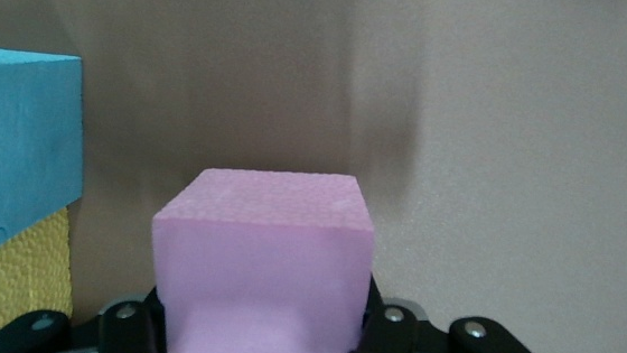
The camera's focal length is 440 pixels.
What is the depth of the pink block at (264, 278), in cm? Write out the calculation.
Real size ~ 5.5 cm
Edge pixels: (157, 278), (368, 278)
Size in pixels = 368 - 157 = 211 px
Distance = focal length * real size / size in pixels = 440 * 5.5 / 211 = 11.5 cm
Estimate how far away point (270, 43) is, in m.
0.17
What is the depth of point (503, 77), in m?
0.17
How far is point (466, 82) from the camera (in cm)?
16.9
